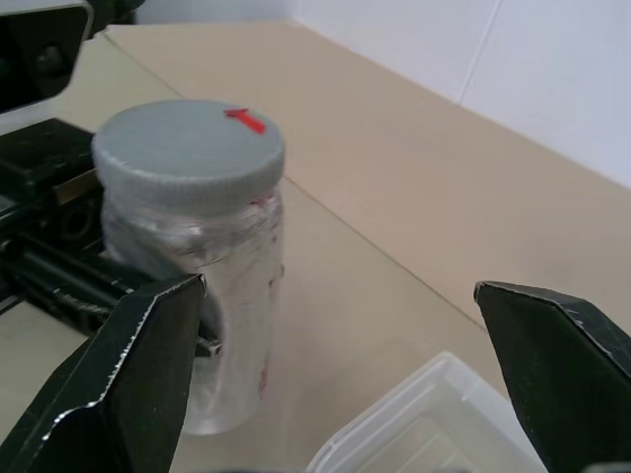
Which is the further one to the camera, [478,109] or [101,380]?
[478,109]

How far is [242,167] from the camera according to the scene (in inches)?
4.46

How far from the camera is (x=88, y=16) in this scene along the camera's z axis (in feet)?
0.47

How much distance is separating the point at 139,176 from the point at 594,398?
0.329 feet

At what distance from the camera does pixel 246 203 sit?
0.12m

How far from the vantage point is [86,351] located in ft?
0.21

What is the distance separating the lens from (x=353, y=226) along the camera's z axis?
40.7 centimetres

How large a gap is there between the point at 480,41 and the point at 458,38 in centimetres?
3.6

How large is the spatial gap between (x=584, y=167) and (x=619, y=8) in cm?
19.4

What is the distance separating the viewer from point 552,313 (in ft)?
0.25

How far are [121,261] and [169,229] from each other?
0.105 ft

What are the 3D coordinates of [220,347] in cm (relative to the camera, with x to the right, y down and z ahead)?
(-3.1, 3.6, 14.4)

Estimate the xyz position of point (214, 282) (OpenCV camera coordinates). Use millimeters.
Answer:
(-29, 13, 127)

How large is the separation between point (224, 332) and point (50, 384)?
0.273 feet

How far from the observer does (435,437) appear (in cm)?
24.6

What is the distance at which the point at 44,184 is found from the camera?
14.0 cm

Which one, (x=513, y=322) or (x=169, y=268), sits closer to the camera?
(x=513, y=322)

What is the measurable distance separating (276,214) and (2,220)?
0.09 m

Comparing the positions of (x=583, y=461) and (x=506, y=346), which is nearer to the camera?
(x=583, y=461)

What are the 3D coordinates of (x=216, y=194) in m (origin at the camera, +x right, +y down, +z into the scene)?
(-0.024, -0.010, 0.109)

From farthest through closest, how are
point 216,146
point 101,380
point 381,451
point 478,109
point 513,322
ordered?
point 478,109 > point 381,451 > point 216,146 > point 513,322 > point 101,380

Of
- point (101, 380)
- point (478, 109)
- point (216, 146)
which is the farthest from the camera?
point (478, 109)

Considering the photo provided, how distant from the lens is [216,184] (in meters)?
0.11
